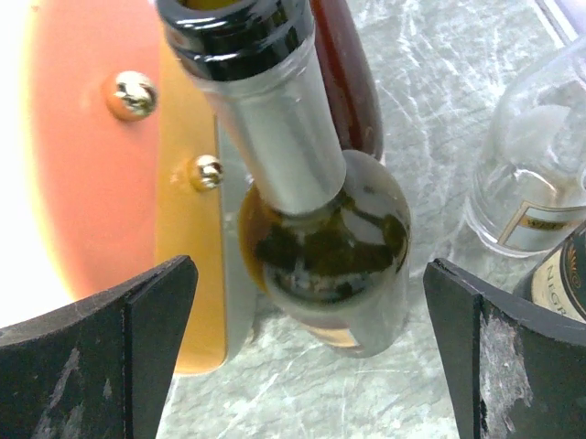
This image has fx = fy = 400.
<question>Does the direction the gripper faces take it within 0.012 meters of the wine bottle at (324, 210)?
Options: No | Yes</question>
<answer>No</answer>
